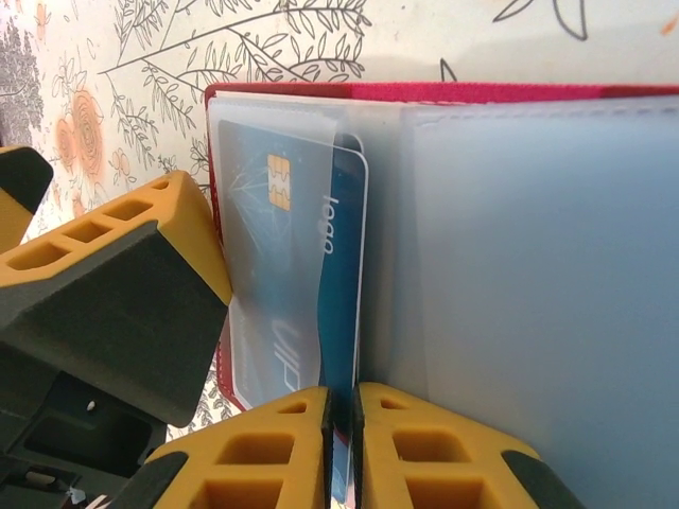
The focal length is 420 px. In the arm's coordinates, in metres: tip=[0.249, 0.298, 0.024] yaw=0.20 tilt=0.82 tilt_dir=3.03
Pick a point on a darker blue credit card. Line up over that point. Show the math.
Darker blue credit card: at (347, 287)
Spot straight below the gripper: (344, 405)
Offset right in the picture ≈ -0.001 m
Offset up in the picture ≈ 0.028 m
Picture right, in the arm's axes = (cos(yaw), sin(yaw)) = (cos(0.20), sin(0.20)) = (0.980, 0.199)
Picture up, in the arm's axes = (-sin(yaw), cos(yaw)) = (-0.199, 0.980)
Move = offset right × picture right + offset up × picture up = -0.001 × (0.980, 0.199) + 0.028 × (-0.199, 0.980) = (-0.007, 0.027) m
New position = tip + move = (0.249, 0.298) + (-0.007, 0.027) = (0.242, 0.325) m
Distance to move = √((-0.007)² + 0.027²) = 0.028 m
Lined up already (within 0.02 m)? 0.028 ≥ 0.02, so no
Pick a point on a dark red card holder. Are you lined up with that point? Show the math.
Dark red card holder: at (319, 92)
Spot straight below the gripper: (344, 405)
Offset right in the picture ≈ -0.013 m
Offset up in the picture ≈ 0.069 m
Picture right, in the arm's axes = (cos(yaw), sin(yaw)) = (cos(0.20), sin(0.20)) = (0.980, 0.199)
Picture up, in the arm's axes = (-sin(yaw), cos(yaw)) = (-0.199, 0.980)
Move = offset right × picture right + offset up × picture up = -0.013 × (0.980, 0.199) + 0.069 × (-0.199, 0.980) = (-0.026, 0.065) m
New position = tip + move = (0.249, 0.298) + (-0.026, 0.065) = (0.223, 0.363) m
Distance to move = √((-0.026)² + 0.065²) = 0.070 m
Lined up (within 0.02 m)? 0.070 ≥ 0.02, so no
